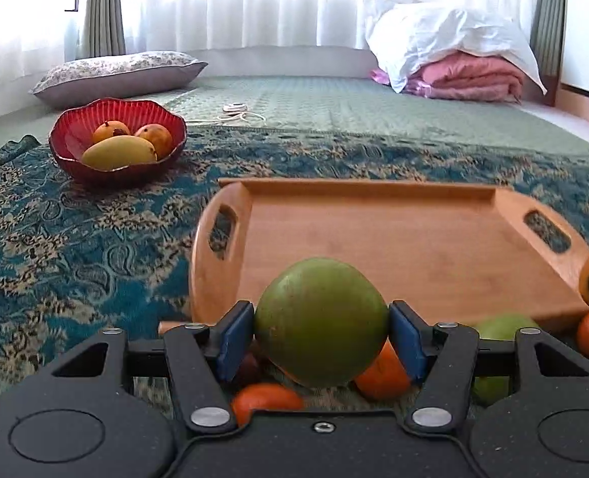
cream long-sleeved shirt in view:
No
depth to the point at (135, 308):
268mm
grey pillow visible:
Yes
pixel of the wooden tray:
(376, 246)
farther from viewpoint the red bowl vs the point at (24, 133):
The point at (24, 133)
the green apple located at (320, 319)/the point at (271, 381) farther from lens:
The point at (271, 381)
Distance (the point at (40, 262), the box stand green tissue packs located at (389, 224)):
Not in the image
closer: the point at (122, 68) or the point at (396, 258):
The point at (396, 258)
